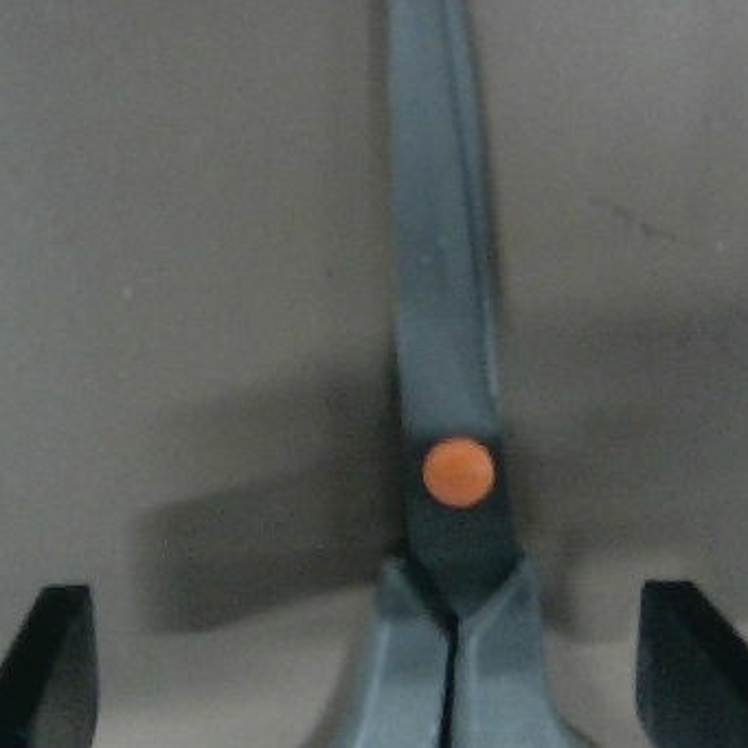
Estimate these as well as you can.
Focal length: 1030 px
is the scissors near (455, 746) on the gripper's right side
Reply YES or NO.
YES.
